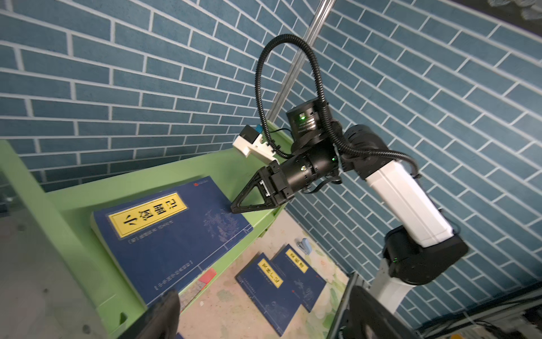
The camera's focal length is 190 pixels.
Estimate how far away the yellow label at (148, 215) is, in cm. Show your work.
Real span ≈ 3.0 cm
Edges: (144, 203), (152, 224)
Span in the image = √((152 - 144)² + (224 - 203)²) = 22 px
Distance = focal length × real span / span in the image = 190 × 3.0 / 22 = 25.9 cm
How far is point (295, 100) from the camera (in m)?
0.849
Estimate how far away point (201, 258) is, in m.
0.249
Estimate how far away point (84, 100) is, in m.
0.409
